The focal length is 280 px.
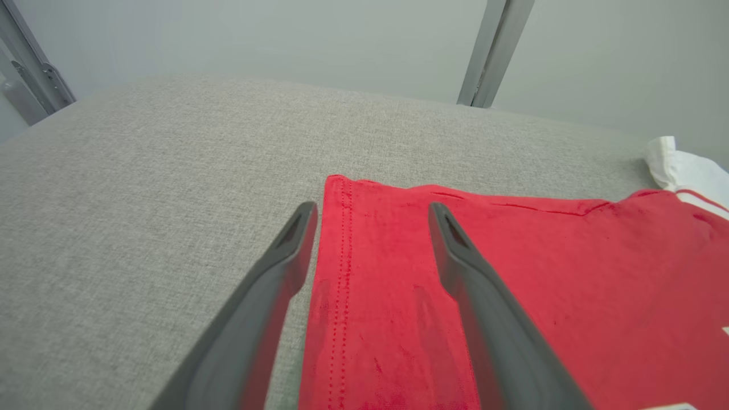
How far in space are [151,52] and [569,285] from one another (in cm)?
79.7

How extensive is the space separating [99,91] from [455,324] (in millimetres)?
398

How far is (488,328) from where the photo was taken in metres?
0.06

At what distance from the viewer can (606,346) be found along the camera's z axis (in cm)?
12.7

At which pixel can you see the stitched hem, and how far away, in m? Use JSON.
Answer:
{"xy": [339, 257], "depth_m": 0.150}

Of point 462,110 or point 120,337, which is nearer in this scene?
point 120,337

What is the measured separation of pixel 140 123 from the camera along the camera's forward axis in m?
0.23

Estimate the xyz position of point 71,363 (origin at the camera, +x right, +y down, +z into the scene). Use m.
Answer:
(-0.126, 0.072, 0.108)

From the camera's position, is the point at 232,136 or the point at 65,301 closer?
the point at 65,301

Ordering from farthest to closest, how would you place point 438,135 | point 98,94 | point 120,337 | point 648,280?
point 98,94 → point 438,135 → point 648,280 → point 120,337

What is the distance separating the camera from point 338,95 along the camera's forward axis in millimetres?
298

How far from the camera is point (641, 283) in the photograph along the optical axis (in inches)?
5.75

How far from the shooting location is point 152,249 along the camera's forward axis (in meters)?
0.15

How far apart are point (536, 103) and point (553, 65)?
3.03 inches

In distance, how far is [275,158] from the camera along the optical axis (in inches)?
8.19

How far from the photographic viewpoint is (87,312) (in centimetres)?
12.2

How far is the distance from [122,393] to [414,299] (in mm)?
130

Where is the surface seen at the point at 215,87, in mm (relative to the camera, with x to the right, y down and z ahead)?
(-162, -115, 294)
